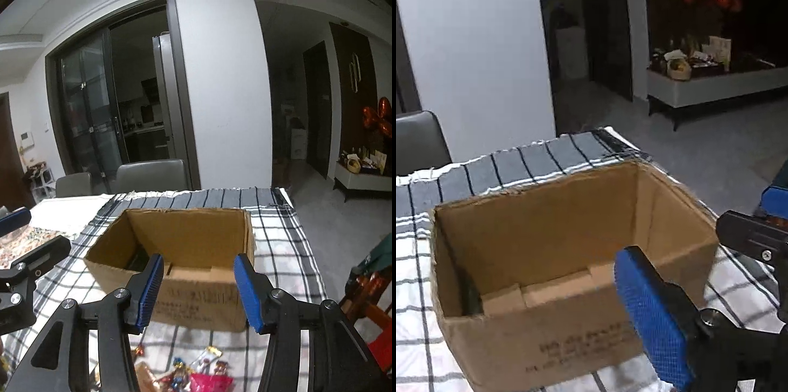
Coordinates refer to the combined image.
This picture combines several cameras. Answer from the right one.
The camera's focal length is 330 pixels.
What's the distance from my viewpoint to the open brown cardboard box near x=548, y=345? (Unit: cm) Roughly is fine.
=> Approximately 24 cm.
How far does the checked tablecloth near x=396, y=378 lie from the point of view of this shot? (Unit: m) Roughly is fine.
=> 0.28 m or so.
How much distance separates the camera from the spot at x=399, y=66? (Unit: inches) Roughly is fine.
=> Roughly 44 in.
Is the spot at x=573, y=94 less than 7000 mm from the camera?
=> Yes.
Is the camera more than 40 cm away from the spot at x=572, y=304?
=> No.
